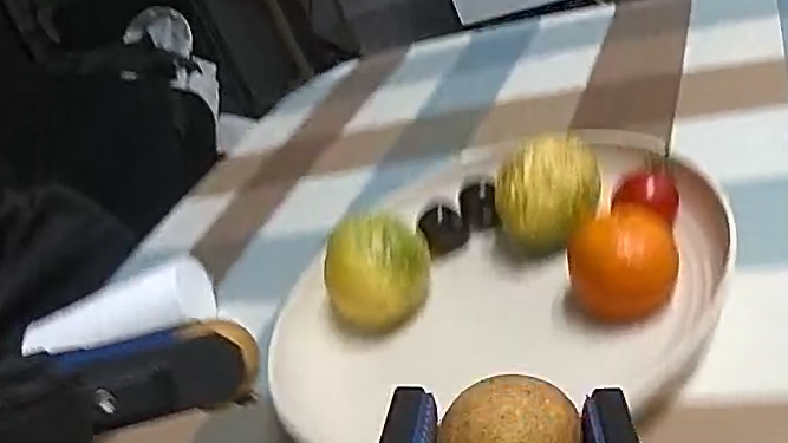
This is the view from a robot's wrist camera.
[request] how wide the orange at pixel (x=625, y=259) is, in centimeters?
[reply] ~4 cm
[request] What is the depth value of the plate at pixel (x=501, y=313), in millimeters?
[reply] ~304 mm
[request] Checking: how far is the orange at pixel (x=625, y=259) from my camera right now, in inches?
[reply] ~10 in
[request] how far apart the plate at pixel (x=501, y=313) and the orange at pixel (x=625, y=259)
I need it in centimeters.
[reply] ~7 cm
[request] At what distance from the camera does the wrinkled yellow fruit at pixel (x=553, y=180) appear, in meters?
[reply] ~0.30 m
